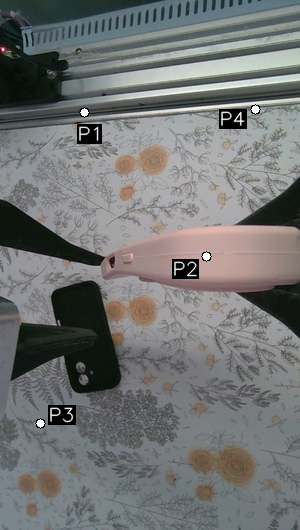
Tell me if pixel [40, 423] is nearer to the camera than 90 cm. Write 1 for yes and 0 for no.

1

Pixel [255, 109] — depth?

~32.9 cm

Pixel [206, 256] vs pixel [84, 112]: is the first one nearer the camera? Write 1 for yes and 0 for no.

1

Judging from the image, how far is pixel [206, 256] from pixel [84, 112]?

~41.6 cm

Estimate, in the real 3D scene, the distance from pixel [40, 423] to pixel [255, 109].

~53.1 cm

